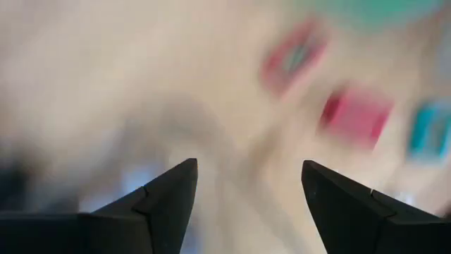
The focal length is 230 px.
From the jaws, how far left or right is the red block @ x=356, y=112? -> The horizontal offset in the image from the tool tip to the red block @ x=356, y=112 is 12.0 cm right.
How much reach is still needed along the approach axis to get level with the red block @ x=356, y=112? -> Only counting the approach direction, the red block @ x=356, y=112 is forward of the fingertip plane by 12.7 cm.
